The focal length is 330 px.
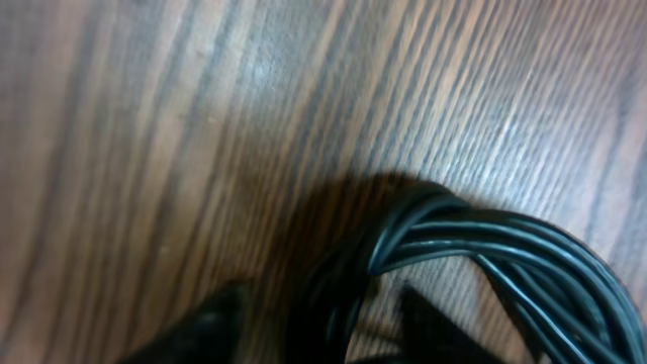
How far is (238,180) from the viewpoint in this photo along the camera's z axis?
94mm

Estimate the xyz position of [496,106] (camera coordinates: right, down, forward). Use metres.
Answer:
(0.051, -0.022, 0.097)

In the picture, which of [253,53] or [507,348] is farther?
[507,348]

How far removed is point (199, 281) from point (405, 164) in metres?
0.071

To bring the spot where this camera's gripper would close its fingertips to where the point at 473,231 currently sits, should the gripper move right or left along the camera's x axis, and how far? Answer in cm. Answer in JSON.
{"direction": "right", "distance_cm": 4.2}

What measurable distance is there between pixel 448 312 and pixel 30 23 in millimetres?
145

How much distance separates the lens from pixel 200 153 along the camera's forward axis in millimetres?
92

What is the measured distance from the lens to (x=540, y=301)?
96 millimetres

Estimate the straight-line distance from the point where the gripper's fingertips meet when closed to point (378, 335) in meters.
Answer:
0.028

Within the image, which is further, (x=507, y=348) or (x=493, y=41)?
(x=507, y=348)

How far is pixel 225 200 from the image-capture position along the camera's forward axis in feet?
0.312

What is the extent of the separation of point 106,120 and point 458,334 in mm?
100

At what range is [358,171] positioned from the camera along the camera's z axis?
0.097m

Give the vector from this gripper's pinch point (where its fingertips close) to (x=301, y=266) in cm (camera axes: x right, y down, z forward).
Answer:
(-0.6, -0.8, 0.6)

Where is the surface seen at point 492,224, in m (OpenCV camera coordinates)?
(0.046, 0.012, 0.090)

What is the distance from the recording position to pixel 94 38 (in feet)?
0.276

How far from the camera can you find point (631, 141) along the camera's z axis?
4.03 inches

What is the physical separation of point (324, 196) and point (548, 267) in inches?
2.65

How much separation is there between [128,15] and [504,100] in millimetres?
106

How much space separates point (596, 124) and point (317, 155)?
8.7 cm

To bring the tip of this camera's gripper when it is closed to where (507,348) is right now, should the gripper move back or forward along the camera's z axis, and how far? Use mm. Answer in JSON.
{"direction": "forward", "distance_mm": 18}

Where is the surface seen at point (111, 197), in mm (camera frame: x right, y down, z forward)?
(-60, 4, 92)

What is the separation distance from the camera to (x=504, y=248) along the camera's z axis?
9.0 centimetres

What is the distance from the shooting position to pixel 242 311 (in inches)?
3.67
